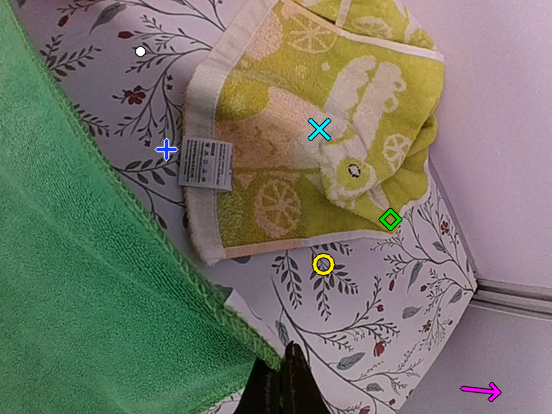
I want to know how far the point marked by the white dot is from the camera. 16.2 centimeters
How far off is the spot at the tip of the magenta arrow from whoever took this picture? 22.9 centimeters
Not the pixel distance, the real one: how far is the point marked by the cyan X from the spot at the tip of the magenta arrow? 35.9 centimeters
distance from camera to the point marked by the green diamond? 23.5 centimeters
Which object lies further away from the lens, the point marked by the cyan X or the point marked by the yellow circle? the point marked by the yellow circle
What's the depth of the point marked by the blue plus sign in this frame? 17.1 centimeters
